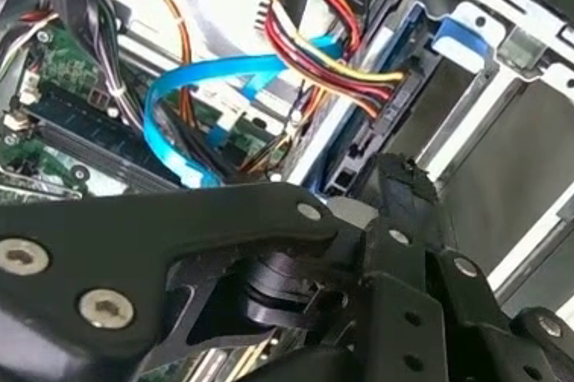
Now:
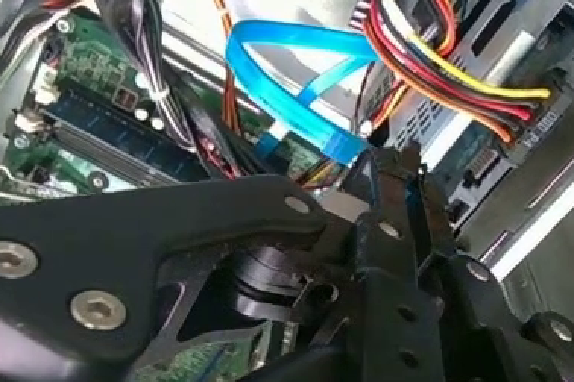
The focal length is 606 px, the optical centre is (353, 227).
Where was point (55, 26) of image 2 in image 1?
[35, 37]
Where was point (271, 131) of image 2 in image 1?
[220, 121]
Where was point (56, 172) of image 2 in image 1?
[43, 166]
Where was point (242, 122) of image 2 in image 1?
[195, 113]
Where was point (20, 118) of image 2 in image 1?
[8, 118]
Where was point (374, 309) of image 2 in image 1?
on the gripper
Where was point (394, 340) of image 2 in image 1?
on the gripper
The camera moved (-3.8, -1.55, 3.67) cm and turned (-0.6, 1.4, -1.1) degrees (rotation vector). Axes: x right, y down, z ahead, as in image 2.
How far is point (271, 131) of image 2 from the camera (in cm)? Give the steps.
Match in image 1: (220, 121)
Lens distortion: small
With the camera's turn undone = (220, 121) rotated by (0.6, -1.4, 1.1) degrees = (206, 111)
Disparity in x = 206 - 271 = -65 px
Pixels from centre = 206 - 353 = -147 px
Depth = (focal length * move right - pixels from centre * move ahead) / disparity = (606 * (-3.8) - (-147) * 3.67) / (-65) = (-2302.8 - (-539.49)) / (-65) = -1763.31 / (-65) = 27.1 cm
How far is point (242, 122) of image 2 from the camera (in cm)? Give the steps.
Match in image 1: (195, 113)
Lens distortion: small
With the camera's turn undone = (195, 113) rotated by (0.6, -1.4, 1.1) degrees = (181, 102)
Disparity in x = 181 - 242 = -61 px
Pixels from centre = 181 - 353 = -172 px
Depth = (focal length * move right - pixels from centre * move ahead) / disparity = (606 * (-3.8) - (-172) * 3.67) / (-61) = (-2302.8 - (-631.24)) / (-61) = -1671.56 / (-61) = 27.4 cm
